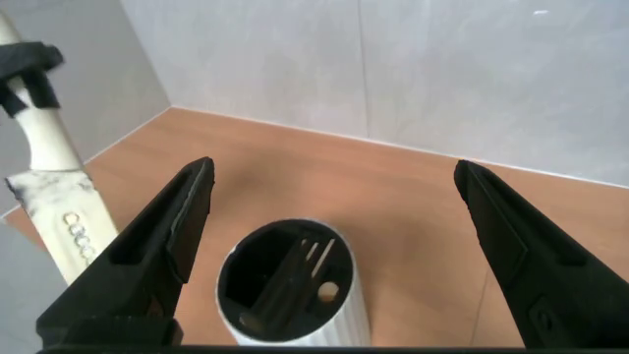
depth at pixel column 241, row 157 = 884 mm.
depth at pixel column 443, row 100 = 641 mm.
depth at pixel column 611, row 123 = 513 mm.
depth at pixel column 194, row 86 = 1079 mm.
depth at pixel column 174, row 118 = 1121 mm.
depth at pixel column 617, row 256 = 487 mm.
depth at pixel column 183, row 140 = 1023 mm.
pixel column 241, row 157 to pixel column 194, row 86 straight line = 381 mm.
